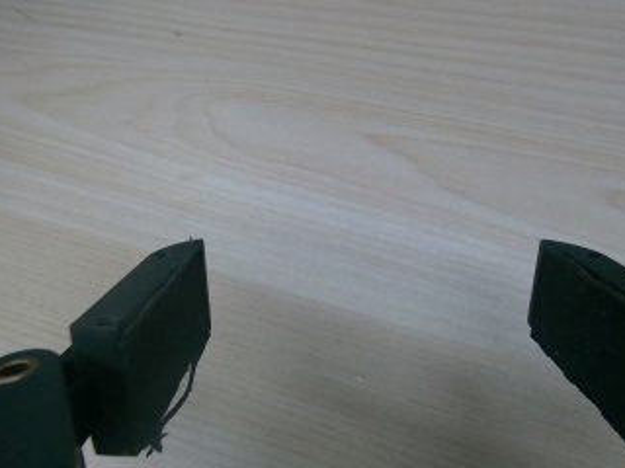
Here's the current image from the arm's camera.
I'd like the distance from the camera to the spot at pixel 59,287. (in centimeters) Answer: I'd estimate 14.5 cm.
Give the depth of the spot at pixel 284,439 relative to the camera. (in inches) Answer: 4.5 in from the camera.
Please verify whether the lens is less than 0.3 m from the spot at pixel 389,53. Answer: yes
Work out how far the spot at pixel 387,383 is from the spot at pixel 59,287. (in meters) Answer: It's about 0.112 m.
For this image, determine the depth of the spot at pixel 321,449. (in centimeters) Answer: It's about 11.3 cm away.
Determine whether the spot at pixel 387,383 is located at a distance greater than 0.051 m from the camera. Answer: yes
